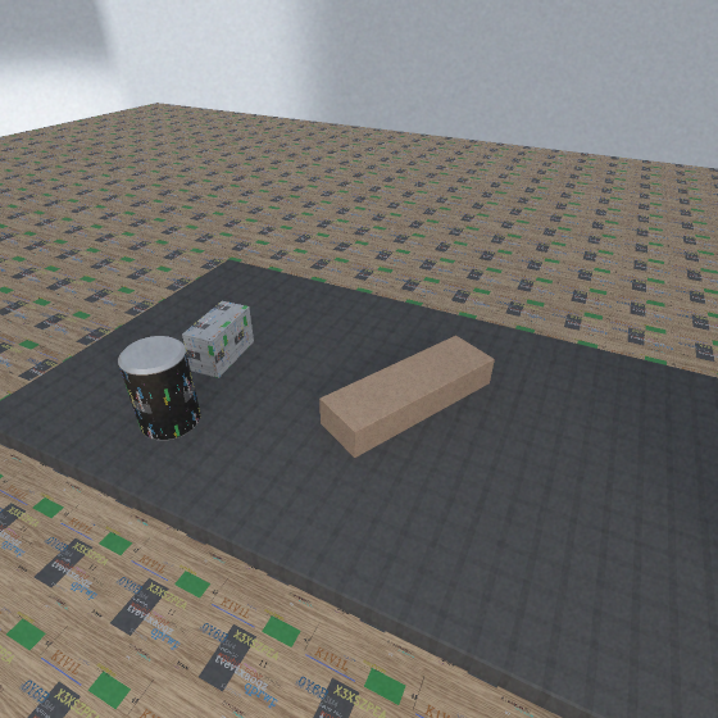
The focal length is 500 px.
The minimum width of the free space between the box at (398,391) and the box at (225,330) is 17.6 cm.
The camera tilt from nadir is 54°.
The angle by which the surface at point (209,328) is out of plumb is 90°.
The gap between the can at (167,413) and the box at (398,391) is 15.4 cm.
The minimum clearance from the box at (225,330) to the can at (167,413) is 6.1 cm.
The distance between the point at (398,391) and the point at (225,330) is 26.1 cm.
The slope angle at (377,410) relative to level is 1°.
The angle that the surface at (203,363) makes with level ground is 90°.
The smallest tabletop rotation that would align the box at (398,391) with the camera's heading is 53°.
